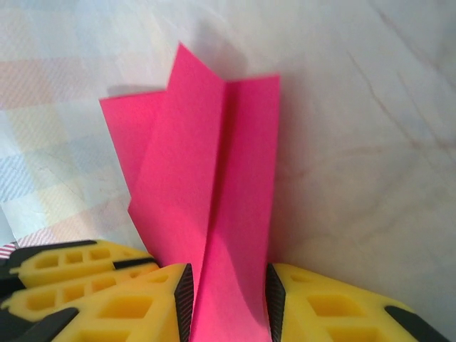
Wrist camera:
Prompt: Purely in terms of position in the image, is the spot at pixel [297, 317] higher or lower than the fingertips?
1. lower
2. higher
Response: 1. lower

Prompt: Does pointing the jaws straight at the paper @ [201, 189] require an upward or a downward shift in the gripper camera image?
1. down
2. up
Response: 2. up

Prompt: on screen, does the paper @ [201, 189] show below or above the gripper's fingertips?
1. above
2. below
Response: 1. above

